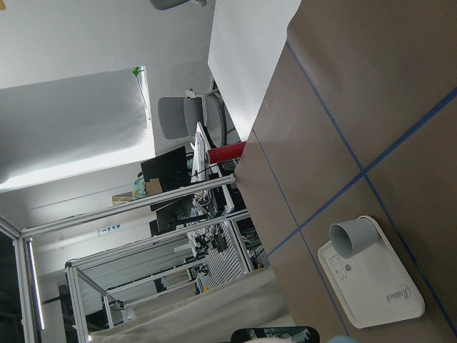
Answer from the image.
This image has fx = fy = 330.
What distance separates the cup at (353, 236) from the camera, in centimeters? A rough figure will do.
The camera is 67 cm from the cup at (353, 236).
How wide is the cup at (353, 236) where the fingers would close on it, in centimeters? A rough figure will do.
Approximately 7 cm.
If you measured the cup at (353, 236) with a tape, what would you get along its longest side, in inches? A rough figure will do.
About 4 in.
